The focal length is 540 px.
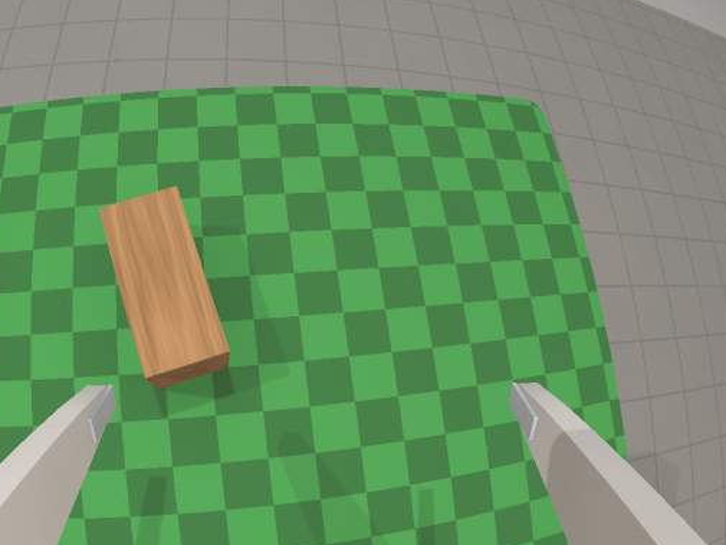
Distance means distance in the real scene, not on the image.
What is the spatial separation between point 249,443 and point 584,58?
0.330 meters

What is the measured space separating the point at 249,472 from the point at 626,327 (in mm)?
211

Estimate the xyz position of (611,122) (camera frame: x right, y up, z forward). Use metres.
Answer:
(0.167, 0.099, 0.323)

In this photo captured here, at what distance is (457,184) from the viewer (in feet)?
0.882

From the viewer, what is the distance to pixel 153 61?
251mm

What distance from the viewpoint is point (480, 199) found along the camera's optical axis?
0.270 meters

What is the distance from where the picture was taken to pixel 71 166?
8.64 inches

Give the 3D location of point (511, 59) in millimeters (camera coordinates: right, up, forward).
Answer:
(97, 135, 316)

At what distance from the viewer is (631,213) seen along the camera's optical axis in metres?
0.301

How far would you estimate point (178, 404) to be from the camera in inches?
7.88

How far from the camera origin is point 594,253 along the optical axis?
282mm

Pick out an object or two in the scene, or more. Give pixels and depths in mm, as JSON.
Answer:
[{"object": "block", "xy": [164, 289], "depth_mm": 177}]

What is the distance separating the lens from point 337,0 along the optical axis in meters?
0.296
